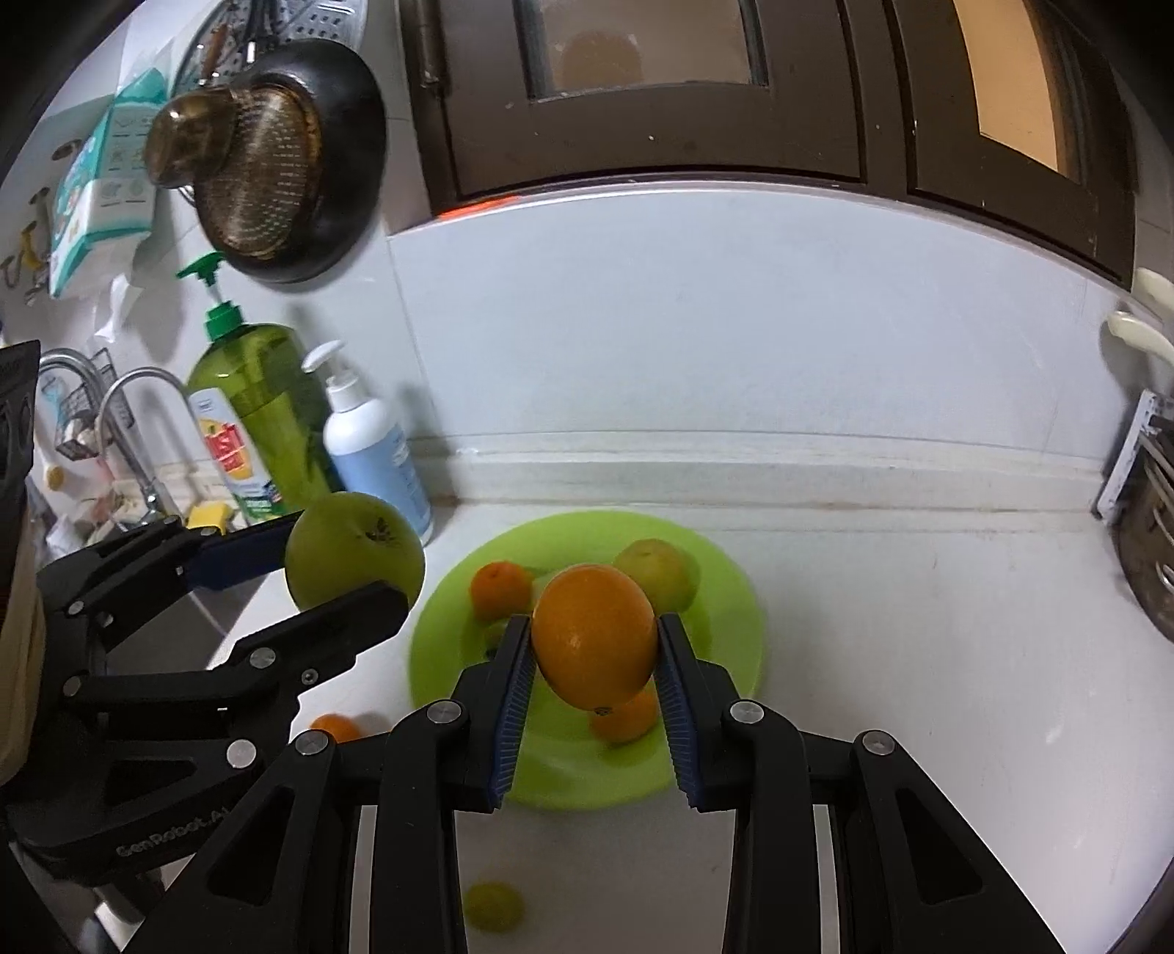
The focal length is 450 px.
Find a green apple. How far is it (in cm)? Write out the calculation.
Location: (658, 568)
Opposite edges: (633, 543), (689, 605)
Apparent span = √((689 − 633)² + (605 − 543)²) = 84 px
Real span ≈ 5.2 cm
Distance from the camera = focal length × real span ÷ apparent span = 450 × 5.2 ÷ 84 = 27.9 cm
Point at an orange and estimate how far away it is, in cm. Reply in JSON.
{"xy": [593, 630], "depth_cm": 10.1}
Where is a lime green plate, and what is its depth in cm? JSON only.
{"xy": [564, 766], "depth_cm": 20.8}
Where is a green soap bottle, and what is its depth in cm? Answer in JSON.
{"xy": [258, 412], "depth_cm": 26.0}
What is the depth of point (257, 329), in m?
0.260
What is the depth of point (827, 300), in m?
0.261
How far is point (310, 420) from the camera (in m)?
0.305
